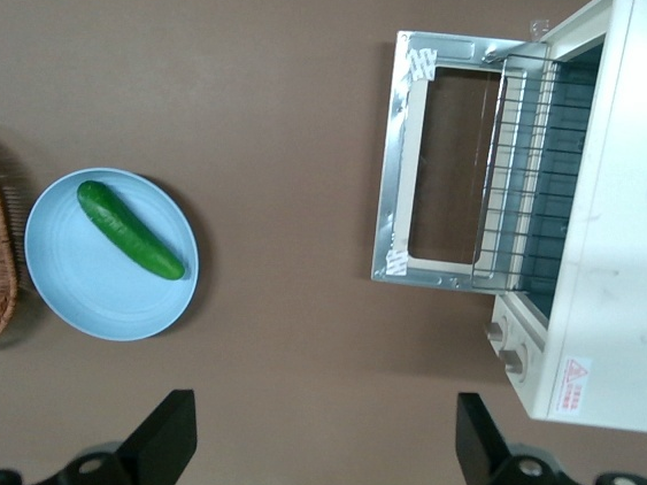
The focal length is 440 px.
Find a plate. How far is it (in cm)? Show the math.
Pixel: (87, 281)
Edge pixels: (27, 254), (197, 254)
Apparent span = 197 - 27 = 170 px
True span ≈ 21.4 cm
Distance from the camera = focal length * true span / apparent span = 440 * 21.4 / 170 = 55.4 cm
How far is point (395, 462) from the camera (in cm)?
63.5
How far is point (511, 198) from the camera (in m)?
0.510
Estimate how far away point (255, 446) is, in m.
0.636
